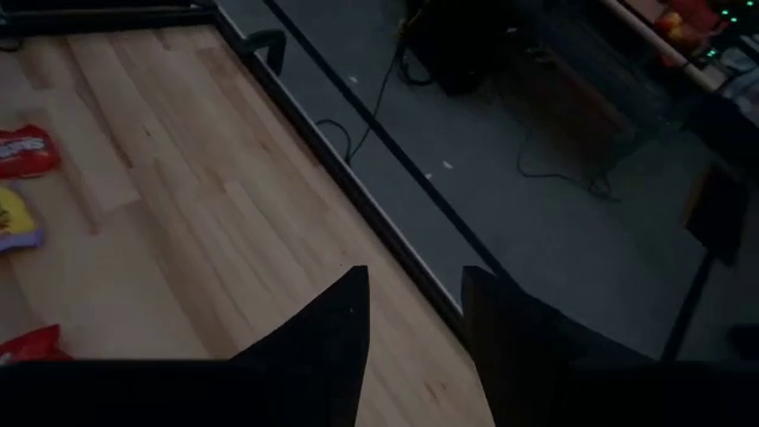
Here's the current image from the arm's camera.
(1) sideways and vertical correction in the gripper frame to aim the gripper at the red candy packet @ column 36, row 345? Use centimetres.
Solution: Left by 32.3 cm, down by 17.4 cm.
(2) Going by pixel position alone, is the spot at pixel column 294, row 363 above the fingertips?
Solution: No.
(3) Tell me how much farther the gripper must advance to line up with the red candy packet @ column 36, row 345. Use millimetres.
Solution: Around 184 mm.
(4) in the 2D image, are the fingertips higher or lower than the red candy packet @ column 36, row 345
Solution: Higher.
